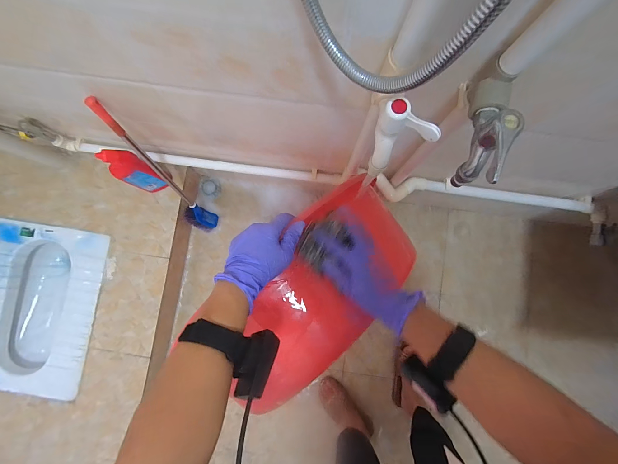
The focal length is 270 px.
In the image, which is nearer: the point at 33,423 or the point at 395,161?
the point at 395,161

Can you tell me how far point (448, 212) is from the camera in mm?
925

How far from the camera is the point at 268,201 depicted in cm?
93.1

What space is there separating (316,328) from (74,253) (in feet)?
2.671

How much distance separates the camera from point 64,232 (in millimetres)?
819

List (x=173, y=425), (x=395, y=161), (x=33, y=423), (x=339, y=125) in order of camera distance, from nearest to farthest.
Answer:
1. (x=173, y=425)
2. (x=339, y=125)
3. (x=395, y=161)
4. (x=33, y=423)

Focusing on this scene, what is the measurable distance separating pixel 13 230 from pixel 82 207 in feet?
0.681

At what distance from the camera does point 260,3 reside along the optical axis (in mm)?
308

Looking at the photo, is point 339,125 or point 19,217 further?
point 19,217

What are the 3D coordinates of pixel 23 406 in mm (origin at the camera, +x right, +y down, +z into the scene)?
(-790, 484, 753)

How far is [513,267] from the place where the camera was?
35.92 inches

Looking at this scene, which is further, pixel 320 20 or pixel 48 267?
pixel 48 267

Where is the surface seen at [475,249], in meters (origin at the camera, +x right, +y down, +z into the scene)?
(0.566, 0.061, 0.924)

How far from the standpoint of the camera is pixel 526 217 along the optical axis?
895 mm

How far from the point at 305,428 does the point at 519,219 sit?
38.20 inches

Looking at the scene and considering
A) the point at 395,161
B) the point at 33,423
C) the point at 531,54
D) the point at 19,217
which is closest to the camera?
the point at 531,54

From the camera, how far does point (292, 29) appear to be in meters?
0.312

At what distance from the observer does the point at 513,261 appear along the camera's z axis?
91.3cm

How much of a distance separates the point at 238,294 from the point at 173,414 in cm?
11.9

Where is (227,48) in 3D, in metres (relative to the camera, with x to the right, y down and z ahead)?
(-0.108, -0.241, 0.358)

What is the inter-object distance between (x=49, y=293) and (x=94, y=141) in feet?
1.720

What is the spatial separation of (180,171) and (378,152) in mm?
715

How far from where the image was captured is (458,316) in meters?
0.883
